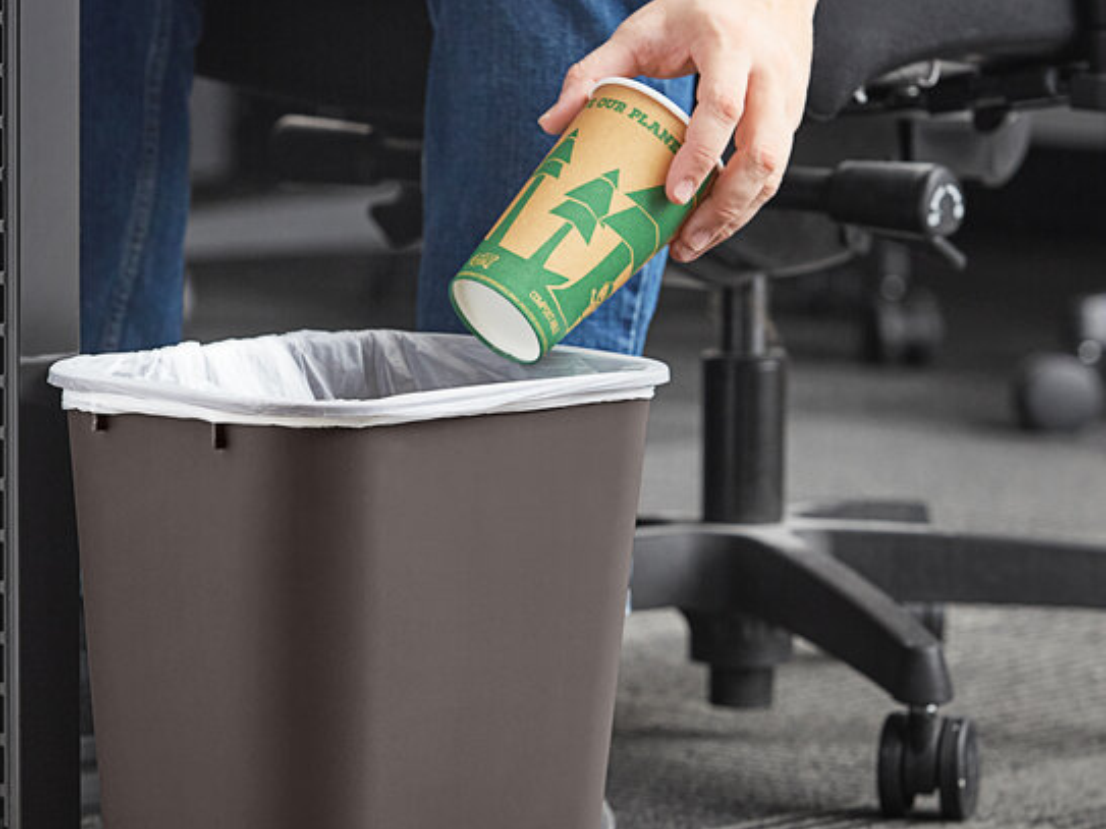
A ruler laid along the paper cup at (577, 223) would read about 0.14m.
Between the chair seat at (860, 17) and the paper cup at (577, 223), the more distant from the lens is the chair seat.
